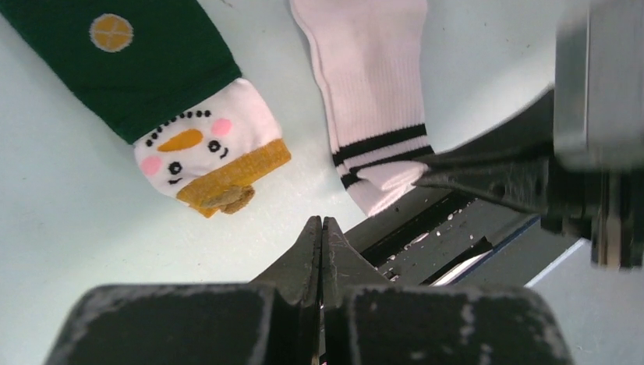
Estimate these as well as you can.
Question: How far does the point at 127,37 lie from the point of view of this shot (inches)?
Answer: 6.5

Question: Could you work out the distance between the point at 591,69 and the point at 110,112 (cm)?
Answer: 19.4

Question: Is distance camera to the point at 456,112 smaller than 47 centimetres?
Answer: yes

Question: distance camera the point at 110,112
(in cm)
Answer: 16.8

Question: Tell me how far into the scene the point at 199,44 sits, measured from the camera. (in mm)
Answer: 175

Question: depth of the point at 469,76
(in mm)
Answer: 266

